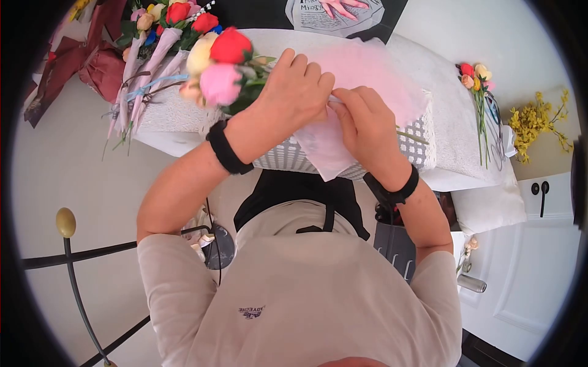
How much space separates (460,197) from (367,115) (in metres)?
0.983

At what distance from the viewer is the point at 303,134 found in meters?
0.302

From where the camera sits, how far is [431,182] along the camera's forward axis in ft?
1.708

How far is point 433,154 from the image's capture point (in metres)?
0.321

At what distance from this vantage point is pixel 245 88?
0.227 metres

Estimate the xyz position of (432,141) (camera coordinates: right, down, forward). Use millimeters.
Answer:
(285, -90, 325)

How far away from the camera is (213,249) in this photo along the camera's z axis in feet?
3.813

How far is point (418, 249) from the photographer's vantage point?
13.05 inches

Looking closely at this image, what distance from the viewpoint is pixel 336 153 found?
0.301 metres

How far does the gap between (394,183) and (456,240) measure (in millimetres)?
836

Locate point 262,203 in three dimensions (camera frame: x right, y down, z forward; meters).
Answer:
(-0.118, 0.062, 0.570)

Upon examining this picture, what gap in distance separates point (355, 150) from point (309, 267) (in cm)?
21.3

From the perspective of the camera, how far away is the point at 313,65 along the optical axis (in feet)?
0.720

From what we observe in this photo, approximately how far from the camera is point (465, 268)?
63.9cm

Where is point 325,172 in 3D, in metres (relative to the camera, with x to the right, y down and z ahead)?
(0.038, -0.016, 0.285)

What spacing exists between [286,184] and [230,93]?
407mm
